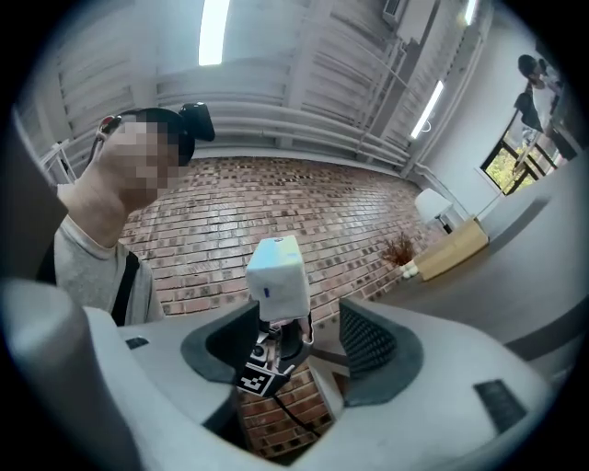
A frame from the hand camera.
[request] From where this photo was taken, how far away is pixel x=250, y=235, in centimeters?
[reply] I'd estimate 75 centimeters.
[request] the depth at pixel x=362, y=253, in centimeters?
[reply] Estimated at 88 centimeters.
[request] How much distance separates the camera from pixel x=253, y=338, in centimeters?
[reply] 8 centimeters or so.
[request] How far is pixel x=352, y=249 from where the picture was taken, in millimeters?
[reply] 875 millimeters, roughly.
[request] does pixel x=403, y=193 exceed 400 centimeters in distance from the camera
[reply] No.
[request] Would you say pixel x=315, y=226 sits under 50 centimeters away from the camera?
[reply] No.
